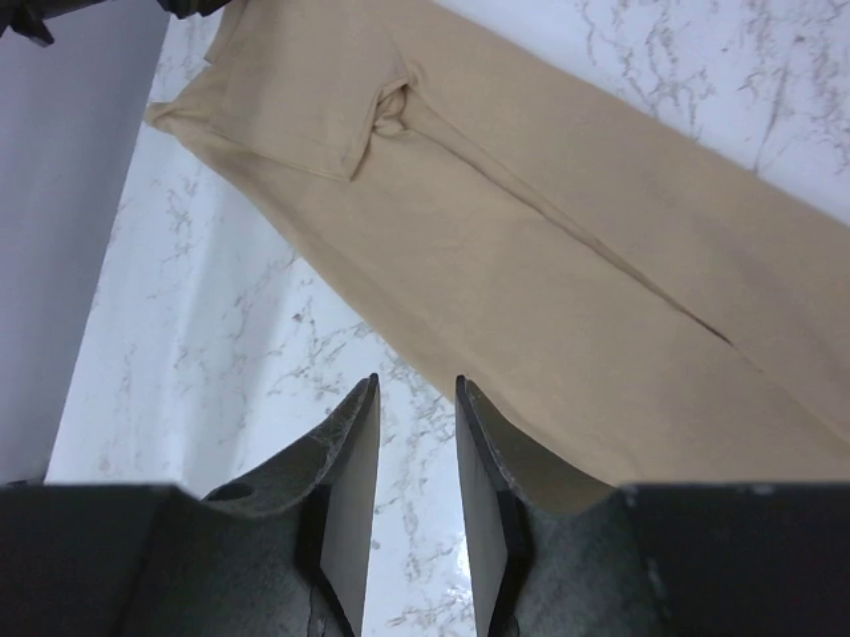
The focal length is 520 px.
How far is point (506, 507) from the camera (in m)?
0.066
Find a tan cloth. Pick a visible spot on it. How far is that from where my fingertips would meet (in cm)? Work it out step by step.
Where the fingertips would meet: pixel (415, 392), depth ≈ 14.9 cm
Tan cloth: pixel (644, 304), depth ≈ 31.5 cm
Forward = object depth − fingertip depth = 31.5 − 14.9 = 16.6 cm
Right of the fingertips ≈ 13.7 cm
Down from the fingertips ≈ -3.0 cm
Distance = √(forward² + right² + down²) = √(16.6² + 13.7² + (-3.0)²) = 21.7 cm
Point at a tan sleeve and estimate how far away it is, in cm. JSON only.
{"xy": [316, 63], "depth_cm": 46.0}
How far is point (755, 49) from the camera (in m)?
0.304
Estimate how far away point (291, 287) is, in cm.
44.6
